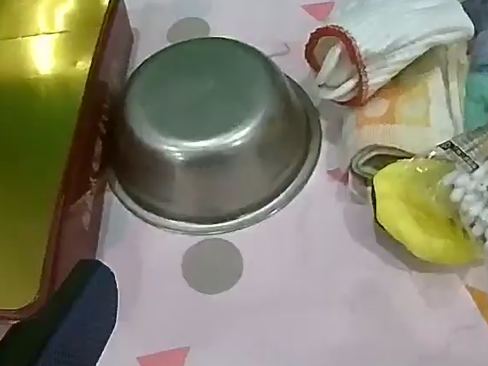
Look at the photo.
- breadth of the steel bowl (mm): 117
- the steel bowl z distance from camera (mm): 261
